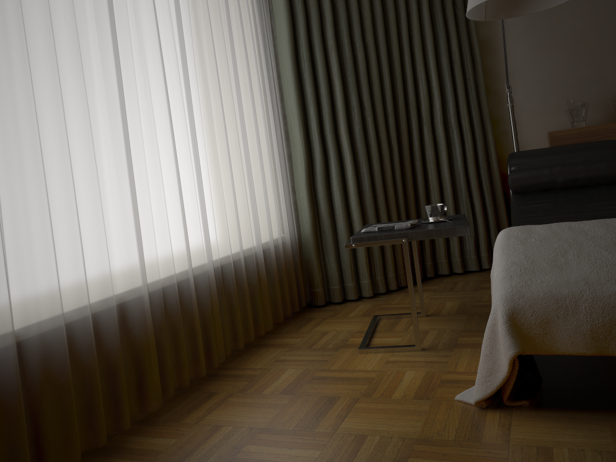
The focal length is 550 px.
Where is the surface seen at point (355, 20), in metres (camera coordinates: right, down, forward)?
(0.30, -1.35, 3.41)

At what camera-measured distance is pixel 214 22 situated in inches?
107

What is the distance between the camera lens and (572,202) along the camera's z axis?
281 cm

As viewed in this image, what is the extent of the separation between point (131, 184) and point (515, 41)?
311 cm

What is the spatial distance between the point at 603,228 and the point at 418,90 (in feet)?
6.65

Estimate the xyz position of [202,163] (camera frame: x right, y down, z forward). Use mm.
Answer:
(-487, -311, 2517)

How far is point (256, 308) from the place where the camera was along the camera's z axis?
2.84m

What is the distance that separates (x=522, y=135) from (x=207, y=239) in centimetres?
263

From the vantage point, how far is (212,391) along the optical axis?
229 centimetres

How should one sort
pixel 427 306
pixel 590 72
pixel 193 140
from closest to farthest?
pixel 193 140 → pixel 427 306 → pixel 590 72

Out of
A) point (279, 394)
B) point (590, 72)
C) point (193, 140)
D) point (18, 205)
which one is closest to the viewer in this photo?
point (18, 205)

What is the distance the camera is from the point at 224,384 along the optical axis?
7.69ft

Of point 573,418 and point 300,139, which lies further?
point 300,139

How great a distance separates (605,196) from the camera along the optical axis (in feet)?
9.08

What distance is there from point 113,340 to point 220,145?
1.13m

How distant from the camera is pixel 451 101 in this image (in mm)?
3722

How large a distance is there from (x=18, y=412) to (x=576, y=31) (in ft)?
12.9

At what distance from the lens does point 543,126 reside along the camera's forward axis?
391 centimetres

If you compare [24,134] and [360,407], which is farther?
[360,407]

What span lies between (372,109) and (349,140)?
27 cm

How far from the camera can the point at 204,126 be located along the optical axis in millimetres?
2573

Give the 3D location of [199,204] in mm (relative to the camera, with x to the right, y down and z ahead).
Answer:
(-485, -121, 2439)

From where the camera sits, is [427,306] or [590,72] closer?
[427,306]
